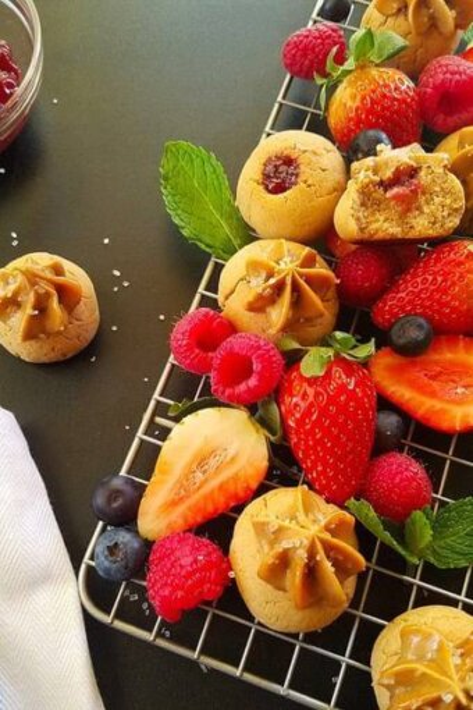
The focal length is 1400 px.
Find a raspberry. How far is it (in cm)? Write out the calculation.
Position in the image: (185, 574)
Edges: (152, 603), (216, 545)
Span in pixels = √((216 − 152)² + (603 − 545)²) = 86 px
True span ≈ 2.3 cm
Distance = focal length × true span / span in pixels = 1400 × 2.3 / 86 = 37.4 cm
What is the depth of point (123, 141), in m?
0.468
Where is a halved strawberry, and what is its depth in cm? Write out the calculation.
Position in the image: (203, 471)
Edges: (141, 535), (252, 419)
Span in pixels = √((252 − 141)² + (535 − 419)²) = 161 px
True span ≈ 4.5 cm
Distance = focal length × true span / span in pixels = 1400 × 4.5 / 161 = 39.1 cm
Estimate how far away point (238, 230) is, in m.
0.425
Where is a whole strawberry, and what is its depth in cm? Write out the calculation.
Position in the image: (330, 422)
Edges: (320, 348), (340, 503)
Span in pixels = √((340 − 320)² + (503 − 348)²) = 156 px
True span ≈ 4.3 cm
Distance = focal length × true span / span in pixels = 1400 × 4.3 / 156 = 38.6 cm
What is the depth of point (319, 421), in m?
0.388
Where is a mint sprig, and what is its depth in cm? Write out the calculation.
Position in the image: (201, 199)
Edges: (170, 141), (231, 255)
Span in pixels = √((231 − 170)² + (255 − 141)²) = 129 px
True span ≈ 3.9 cm
Distance = focal length × true span / span in pixels = 1400 × 3.9 / 129 = 42.3 cm
